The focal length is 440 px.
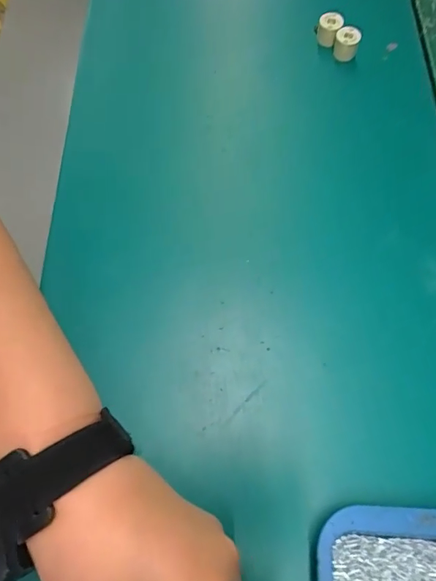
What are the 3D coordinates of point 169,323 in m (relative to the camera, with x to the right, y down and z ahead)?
(-0.069, 0.046, 0.624)

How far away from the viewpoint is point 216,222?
54.9cm

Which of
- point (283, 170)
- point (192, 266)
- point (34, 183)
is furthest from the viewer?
point (34, 183)

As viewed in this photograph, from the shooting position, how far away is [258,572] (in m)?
0.443

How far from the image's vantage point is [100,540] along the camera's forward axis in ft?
0.582

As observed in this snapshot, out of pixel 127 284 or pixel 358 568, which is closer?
pixel 358 568

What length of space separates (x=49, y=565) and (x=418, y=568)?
18.5 centimetres

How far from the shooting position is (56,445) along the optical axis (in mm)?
195

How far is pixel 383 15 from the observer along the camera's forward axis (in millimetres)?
399

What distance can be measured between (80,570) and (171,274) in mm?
452

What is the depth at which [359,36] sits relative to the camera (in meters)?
0.367

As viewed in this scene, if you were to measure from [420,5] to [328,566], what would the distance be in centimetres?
45.1

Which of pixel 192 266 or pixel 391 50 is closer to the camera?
pixel 391 50

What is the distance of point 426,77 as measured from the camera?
1.201 feet

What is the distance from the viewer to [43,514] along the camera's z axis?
7.21 inches

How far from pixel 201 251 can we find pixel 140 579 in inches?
17.50

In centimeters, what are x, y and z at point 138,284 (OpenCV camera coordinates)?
(-11.1, -0.9, 61.3)

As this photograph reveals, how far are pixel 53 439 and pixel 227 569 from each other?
0.309 ft

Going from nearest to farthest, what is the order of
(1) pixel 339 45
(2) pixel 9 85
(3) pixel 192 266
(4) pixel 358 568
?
(4) pixel 358 568 → (1) pixel 339 45 → (3) pixel 192 266 → (2) pixel 9 85

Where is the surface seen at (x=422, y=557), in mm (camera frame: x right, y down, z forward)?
(108, 141, 231)

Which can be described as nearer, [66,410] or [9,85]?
[66,410]

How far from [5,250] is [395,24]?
381 millimetres

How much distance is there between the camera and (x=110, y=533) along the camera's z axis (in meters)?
0.179
